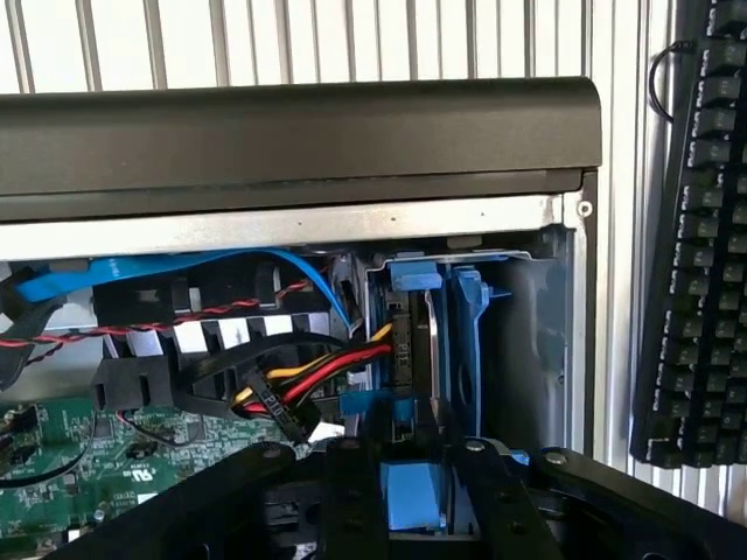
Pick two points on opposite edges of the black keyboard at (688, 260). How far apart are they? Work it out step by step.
Actual span ≈ 28.5 cm
Endpoints: (688, 55), (688, 464)
Apparent span = 464 − 55 = 409 px
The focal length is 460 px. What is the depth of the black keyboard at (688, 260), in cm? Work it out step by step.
Depth = focal length × actual span / apparent span = 460 × 28.5 / 409 = 32.1 cm
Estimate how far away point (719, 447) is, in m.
0.326
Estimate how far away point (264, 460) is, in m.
0.099
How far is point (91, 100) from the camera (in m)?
0.133
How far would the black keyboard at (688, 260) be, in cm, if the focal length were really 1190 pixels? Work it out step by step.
Depth = focal length × actual span / apparent span = 1190 × 28.5 / 409 = 82.9 cm
